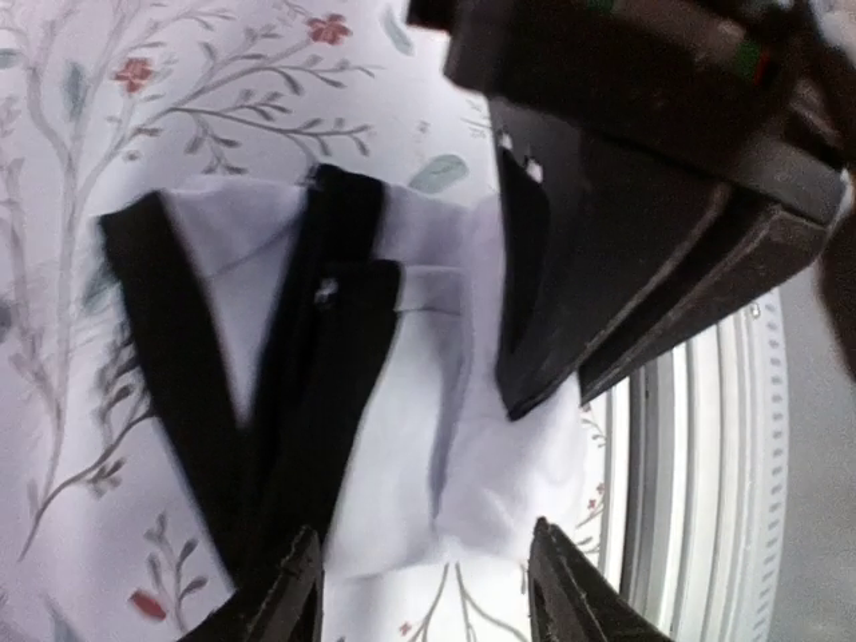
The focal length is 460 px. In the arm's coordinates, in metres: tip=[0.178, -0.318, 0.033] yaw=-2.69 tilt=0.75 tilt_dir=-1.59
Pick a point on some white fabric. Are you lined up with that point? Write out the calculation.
White fabric: at (447, 480)
Going straight down, the gripper lands at: (387, 518)
Offset right in the image ≈ 0.016 m
Offset up in the image ≈ 0.011 m
Image right, in the arm's axes = (cos(yaw), sin(yaw)) = (cos(-2.69), sin(-2.69)) = (-0.900, -0.436)
Image up, in the arm's axes = (-sin(yaw), cos(yaw)) = (0.436, -0.900)
Move = offset right * image right + offset up * image up = 0.016 * (-0.900, -0.436) + 0.011 * (0.436, -0.900) = (-0.010, -0.017) m
New position = tip + move = (0.178, -0.318) + (-0.010, -0.017) = (0.168, -0.335) m
Distance to move = sqrt((-0.010)^2 + (-0.017)^2) = 0.01972 m
Lined up (within 0.02 m)? 0.01972 < 0.02, so yes
